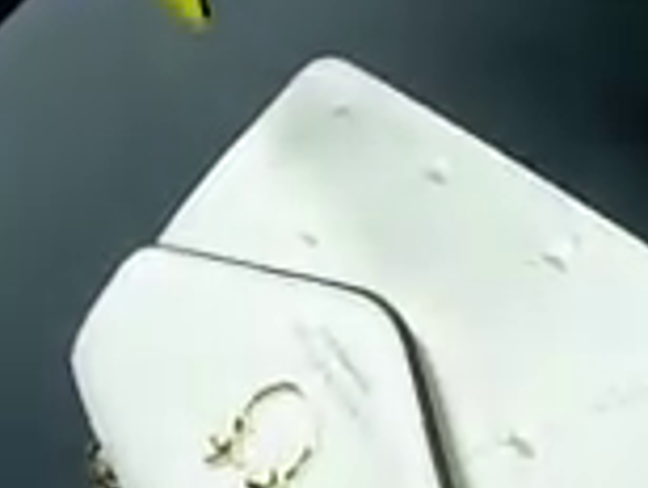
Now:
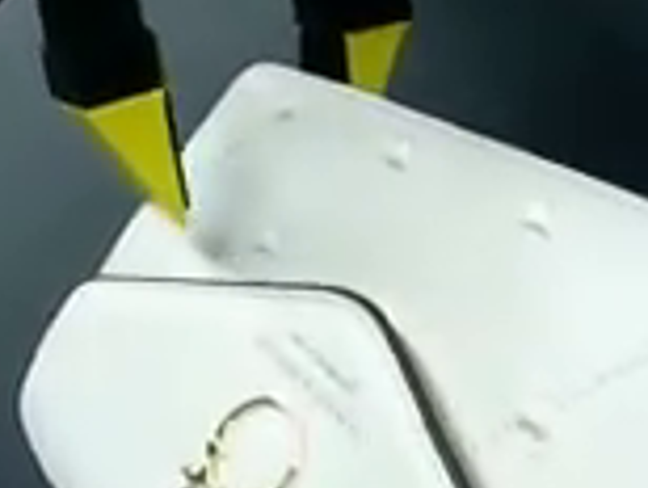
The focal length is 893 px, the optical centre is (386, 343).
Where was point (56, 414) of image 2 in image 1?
[102, 370]
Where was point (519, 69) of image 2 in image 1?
[565, 79]
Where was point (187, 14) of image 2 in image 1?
out of view
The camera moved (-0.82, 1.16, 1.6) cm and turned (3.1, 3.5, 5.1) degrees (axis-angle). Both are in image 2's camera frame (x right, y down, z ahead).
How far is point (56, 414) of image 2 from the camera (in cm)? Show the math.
Match in image 1: (102, 370)
Lens distortion: too large to triangulate
Depth by eye ≈ 22.9 cm
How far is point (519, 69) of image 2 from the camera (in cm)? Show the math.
Match in image 1: (565, 79)
Lens distortion: too large to triangulate
Depth by eye ≈ 28.0 cm
